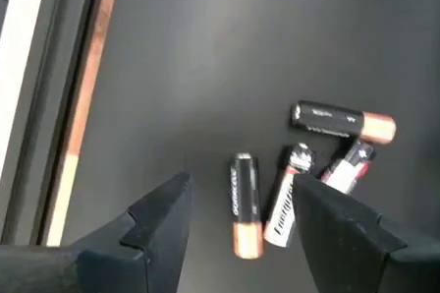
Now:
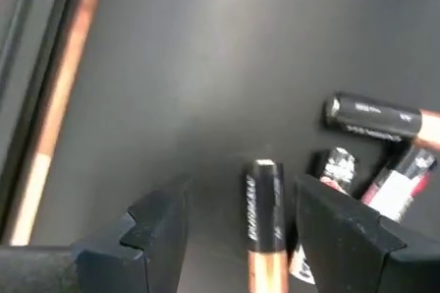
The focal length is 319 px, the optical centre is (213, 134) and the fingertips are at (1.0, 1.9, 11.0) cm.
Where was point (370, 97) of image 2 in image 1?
[325, 104]
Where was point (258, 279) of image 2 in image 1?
[240, 244]
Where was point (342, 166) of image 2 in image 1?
[302, 158]
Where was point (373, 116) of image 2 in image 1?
[326, 119]
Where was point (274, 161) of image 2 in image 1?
[251, 155]
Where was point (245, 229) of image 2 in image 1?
[230, 206]
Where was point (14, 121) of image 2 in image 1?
[52, 128]
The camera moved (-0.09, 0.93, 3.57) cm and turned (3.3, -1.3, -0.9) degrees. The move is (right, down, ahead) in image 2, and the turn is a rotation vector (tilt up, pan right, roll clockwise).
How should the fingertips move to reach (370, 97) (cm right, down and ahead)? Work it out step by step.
Match in image 1: (325, 104)
Lens distortion: small
Corrected for the turn = (325, 104) rotated by (-3.3, 1.3, 0.9) degrees = (333, 124)
Disparity in x = 333 − 370 = -37 px
Pixels from centre = 333 − 213 = 120 px
Depth = (focal length × move right − pixels from centre × move ahead) / disparity = (319 × (-0.09) − 120 × 3.57) / (-37) = (-28.71 − 428.4) / (-37) = -457.11 / (-37) = 12.4 cm
Right of the camera = (x − centre x) × depth / focal length = (370 − 213) × 12.4 / 319 = 6.1 cm
Down from the camera = (y − centre y) × depth / focal length = (97 − 134) × 12.4 / 319 = -1.4 cm
Offset = (right, down, depth) − fingertips = (6.1, -1.4, 12.4) − (1.0, 1.9, 11.0) = (5.1, -3.3, 1.4) cm
Between the fingers? no
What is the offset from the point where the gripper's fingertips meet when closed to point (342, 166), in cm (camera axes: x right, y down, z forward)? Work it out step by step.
Match in image 1: (302, 158)
Lens distortion: small
Corrected for the turn = (302, 158) rotated by (-3.3, 1.3, 0.9) degrees = (310, 178)
Disparity in x = 310 − 342 = -32 px
Pixels from centre = 310 − 213 = 97 px
Depth = (focal length × move right − pixels from centre × move ahead) / disparity = (319 × (-0.09) − 97 × 3.57) / (-32) = (-28.71 − 346.29) / (-32) = -375 / (-32) = 11.7 cm
Right of the camera = (x − centre x) × depth / focal length = (342 − 213) × 11.7 / 319 = 4.7 cm
Down from the camera = (y − centre y) × depth / focal length = (166 − 134) × 11.7 / 319 = 1.2 cm
Offset = (right, down, depth) − fingertips = (4.7, 1.2, 11.7) − (1.0, 1.9, 11.0) = (3.7, -0.7, 0.7) cm
Between the fingers? maybe
